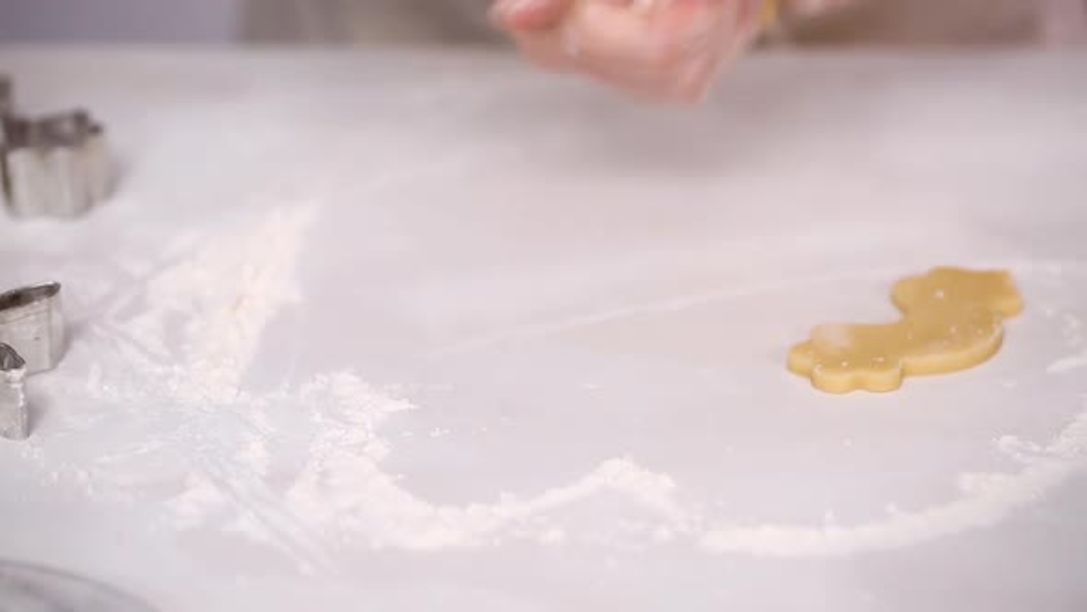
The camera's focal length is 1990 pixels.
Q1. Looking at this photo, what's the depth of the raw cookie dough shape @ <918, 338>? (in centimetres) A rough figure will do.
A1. 72 cm

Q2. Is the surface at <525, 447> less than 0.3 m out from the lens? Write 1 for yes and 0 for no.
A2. 0

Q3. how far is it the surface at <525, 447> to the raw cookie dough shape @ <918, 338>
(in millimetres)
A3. 153 mm

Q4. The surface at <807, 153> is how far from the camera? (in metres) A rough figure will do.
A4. 0.90 m

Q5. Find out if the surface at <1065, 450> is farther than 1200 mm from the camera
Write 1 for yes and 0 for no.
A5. 0

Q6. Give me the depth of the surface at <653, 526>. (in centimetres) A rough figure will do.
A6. 64 cm

